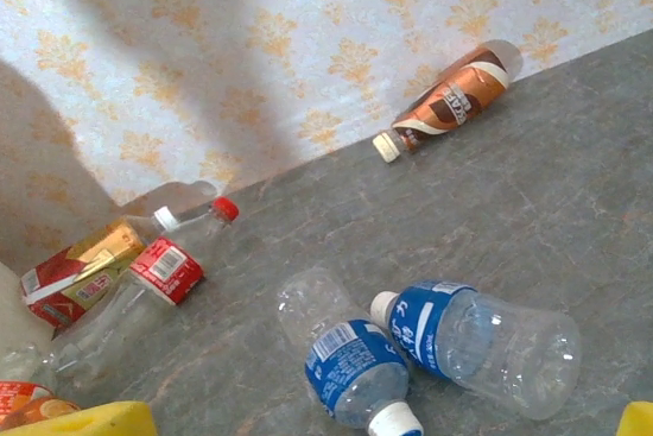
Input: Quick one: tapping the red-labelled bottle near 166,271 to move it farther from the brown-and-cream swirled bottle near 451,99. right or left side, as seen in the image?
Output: Right
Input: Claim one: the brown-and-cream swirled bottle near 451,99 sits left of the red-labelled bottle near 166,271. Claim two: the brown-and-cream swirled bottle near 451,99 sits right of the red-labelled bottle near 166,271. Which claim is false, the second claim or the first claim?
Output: The first claim
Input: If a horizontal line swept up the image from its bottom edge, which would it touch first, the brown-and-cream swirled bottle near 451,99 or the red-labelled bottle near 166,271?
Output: The red-labelled bottle
